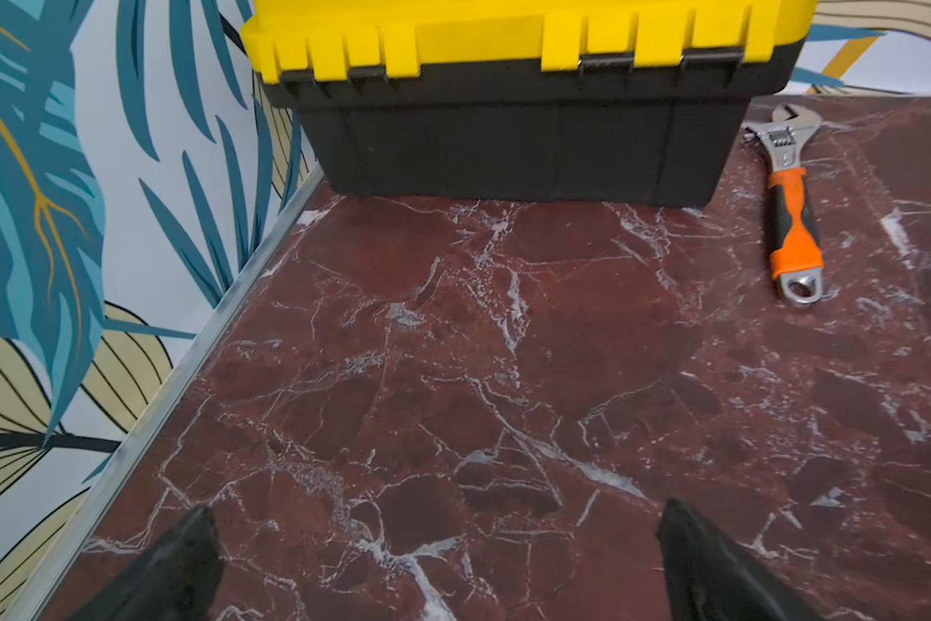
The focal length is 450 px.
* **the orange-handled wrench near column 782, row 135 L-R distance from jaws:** 283 millimetres to the right
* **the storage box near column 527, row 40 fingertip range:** 255 millimetres
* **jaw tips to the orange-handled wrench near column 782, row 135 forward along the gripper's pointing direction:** 314 millimetres
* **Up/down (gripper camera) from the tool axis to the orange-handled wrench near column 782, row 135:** up
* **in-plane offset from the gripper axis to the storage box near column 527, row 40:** 53 millimetres to the right, then 79 millimetres up
